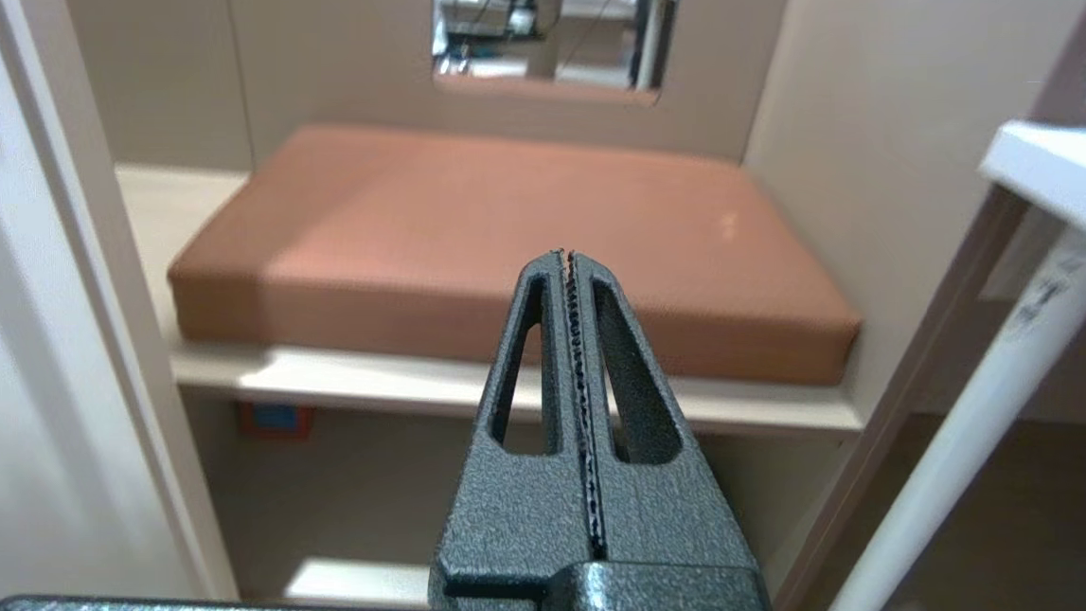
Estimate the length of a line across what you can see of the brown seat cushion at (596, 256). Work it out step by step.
Physical size ~ 67.2 cm
Opposite edges: (204, 228), (825, 273)
Size in the image = sqrt((825 - 204)**2 + (273 - 228)**2) = 623 px
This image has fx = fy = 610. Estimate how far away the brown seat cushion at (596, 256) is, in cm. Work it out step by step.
Distance = focal length * physical size / size in the image = 610 * 67.2 / 623 = 65.8 cm
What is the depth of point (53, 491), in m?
0.503
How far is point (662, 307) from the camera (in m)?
0.592
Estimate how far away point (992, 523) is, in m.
1.031
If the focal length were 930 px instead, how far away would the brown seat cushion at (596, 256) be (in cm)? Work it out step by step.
Distance = focal length * physical size / size in the image = 930 * 67.2 / 623 = 100.3 cm
